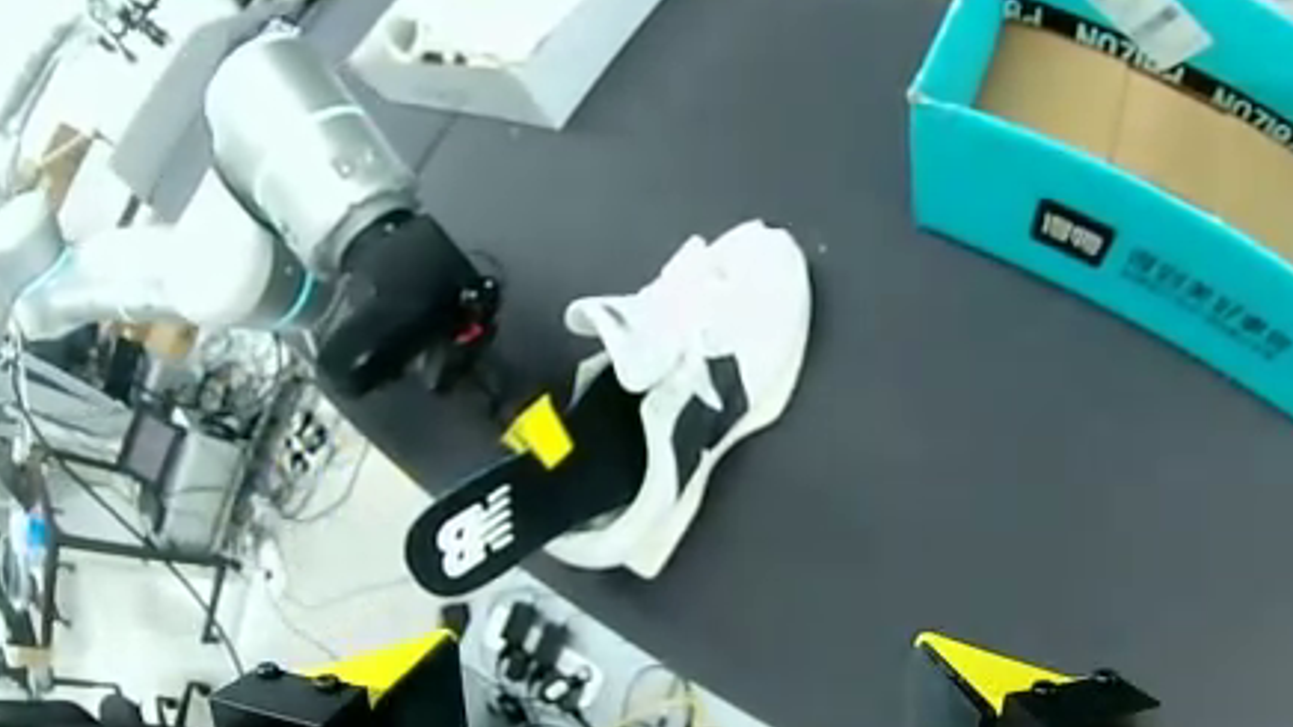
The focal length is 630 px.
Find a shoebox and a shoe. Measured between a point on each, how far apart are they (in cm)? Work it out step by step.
Shoebox: pixel (1131, 132), depth ≈ 41.8 cm
Shoe: pixel (707, 345), depth ≈ 41.8 cm
Gap across the image ≈ 44.1 cm
Depth gap = 41.8 − 41.8 = 0.0 cm
Total distance = √(gap across the image² + depth gap²) = √(44.1² + 0.0²) = 44.1 cm
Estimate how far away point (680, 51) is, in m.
0.601
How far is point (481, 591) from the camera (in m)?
1.354
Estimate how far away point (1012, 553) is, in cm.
39.8
